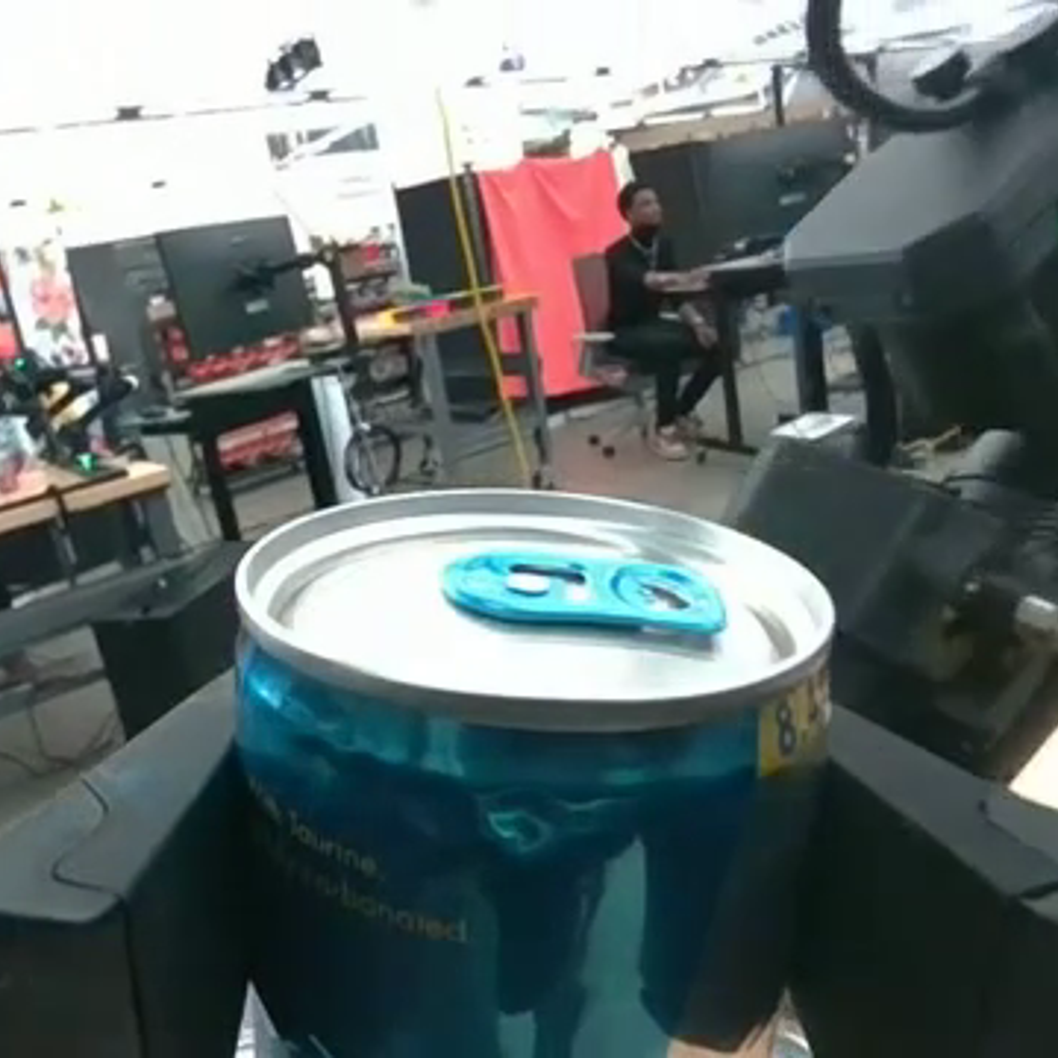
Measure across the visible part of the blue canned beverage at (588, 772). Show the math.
Physical size: about 4.6 cm
Opposite edges: (245, 772), (821, 772)
Size in pixels = 821 - 245 = 576 px
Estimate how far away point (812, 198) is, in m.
4.222
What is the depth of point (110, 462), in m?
3.083
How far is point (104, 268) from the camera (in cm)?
417.4
